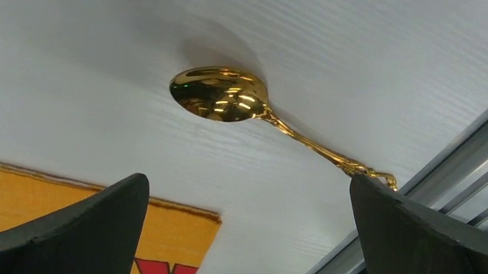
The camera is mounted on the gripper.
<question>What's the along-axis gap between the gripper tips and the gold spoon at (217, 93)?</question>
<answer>3 centimetres</answer>
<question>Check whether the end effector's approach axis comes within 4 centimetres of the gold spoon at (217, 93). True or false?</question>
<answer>true</answer>
